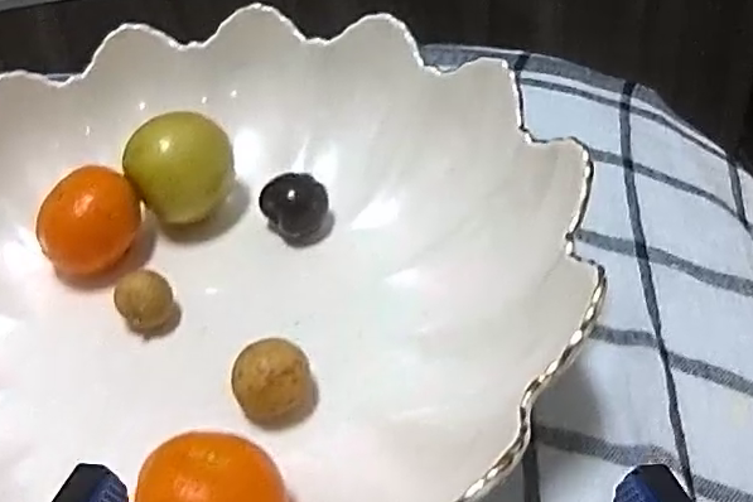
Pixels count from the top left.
### If an ultrasonic sensor beside the lens pinged both, which echo would return last: the blueberry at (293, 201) or the big orange at (208, 491)?
the blueberry

### Knock the blueberry into the green fruit at (180, 155): which way does the green fruit at (180, 155) go on camera, right or left?
left

### If the green fruit at (180, 155) were nudged slightly leftward in the image, would it get farther sideways from the blueberry?
yes

